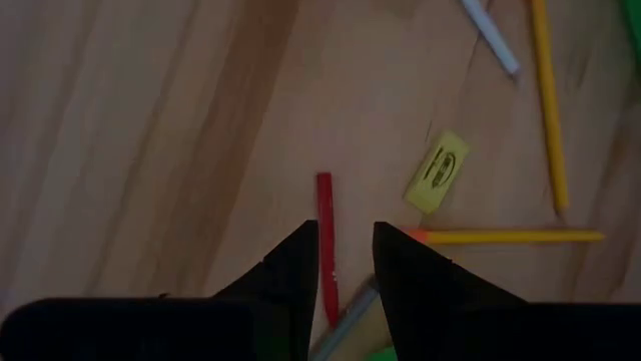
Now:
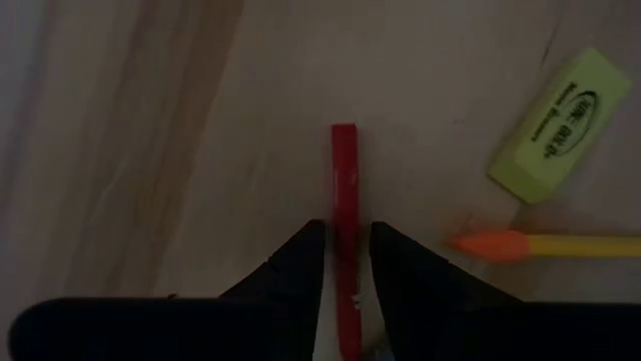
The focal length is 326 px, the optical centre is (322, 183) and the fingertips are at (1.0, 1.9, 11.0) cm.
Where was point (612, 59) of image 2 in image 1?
[460, 135]
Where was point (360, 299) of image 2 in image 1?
[336, 273]
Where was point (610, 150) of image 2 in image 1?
[466, 183]
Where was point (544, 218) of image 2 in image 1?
[435, 221]
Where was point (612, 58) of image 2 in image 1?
[460, 134]
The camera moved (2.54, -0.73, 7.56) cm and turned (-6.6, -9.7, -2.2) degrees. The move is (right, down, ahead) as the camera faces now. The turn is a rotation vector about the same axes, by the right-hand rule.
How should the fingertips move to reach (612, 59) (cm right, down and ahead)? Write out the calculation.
In image 1: (460, 135)
Lens distortion: small
With the camera's turn undone = (460, 135) rotated by (6.6, 9.7, 2.2) degrees = (538, 96)
Disparity in x = 538 − 612 = -74 px
Pixels from centre = 538 − 322 = 216 px
Depth = (focal length × move right − pixels from centre × move ahead) / disparity = (326 × 2.54 − 216 × 7.56) / (-74) = (828.04 − 1632.96) / (-74) = -804.92 / (-74) = 10.9 cm
Right of the camera = (x − centre x) × depth / focal length = (612 − 322) × 10.9 / 326 = 9.7 cm
Down from the camera = (y − centre y) × depth / focal length = (59 − 183) × 10.9 / 326 = -4.1 cm
Offset = (right, down, depth) − fingertips = (9.7, -4.1, 10.9) − (1.0, 1.9, 11.0) = (8.7, -6.0, -0.1) cm
Is that point where the fingertips would close? no
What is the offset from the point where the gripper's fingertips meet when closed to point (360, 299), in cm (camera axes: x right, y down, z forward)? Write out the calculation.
In image 1: (336, 273)
Lens distortion: small
With the camera's turn undone = (336, 273) rotated by (6.6, 9.7, 2.2) degrees = (388, 237)
Disparity in y = 237 − 299 = -62 px
Pixels from centre = 237 − 183 = 54 px
Depth = (focal length × move down − pixels from centre × move ahead) / disparity = (326 × (-0.73) − 54 × 7.56) / (-62) = (-237.98 − 408.24) / (-62) = -646.22 / (-62) = 10.4 cm
Right of the camera = (x − centre x) × depth / focal length = (360 − 322) × 10.4 / 326 = 1.2 cm
Down from the camera = (y − centre y) × depth / focal length = (299 − 183) × 10.4 / 326 = 3.7 cm
Offset = (right, down, depth) − fingertips = (1.2, 3.7, 10.4) − (1.0, 1.9, 11.0) = (0.2, 1.8, -0.6) cm
Is that point where the fingertips would close? maybe
